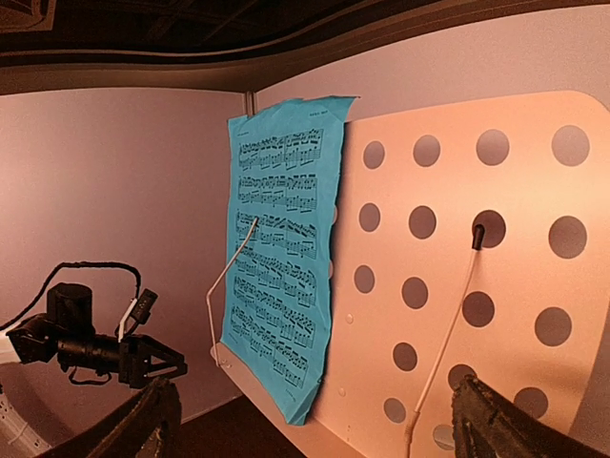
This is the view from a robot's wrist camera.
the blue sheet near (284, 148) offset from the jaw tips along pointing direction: 23 centimetres.
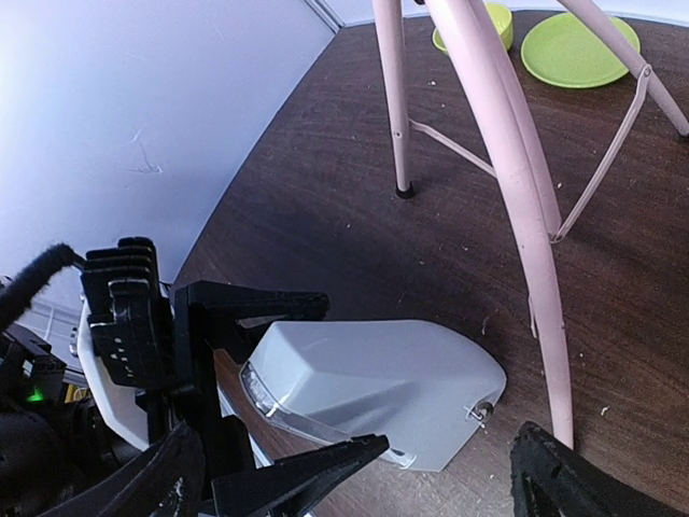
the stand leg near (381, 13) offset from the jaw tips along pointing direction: 11 centimetres.
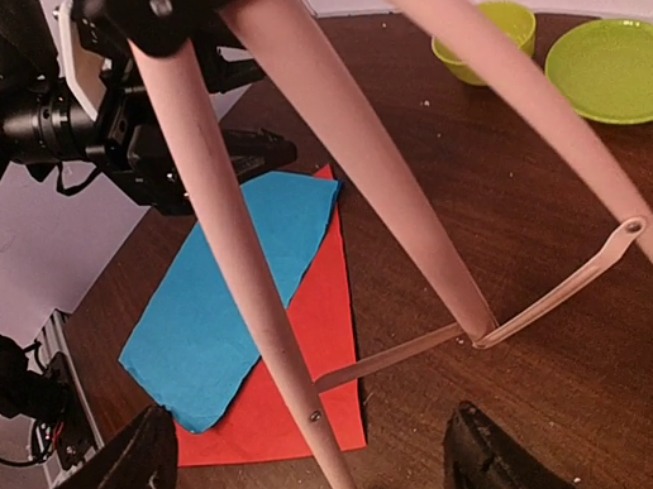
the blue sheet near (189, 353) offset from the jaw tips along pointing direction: 26 centimetres.
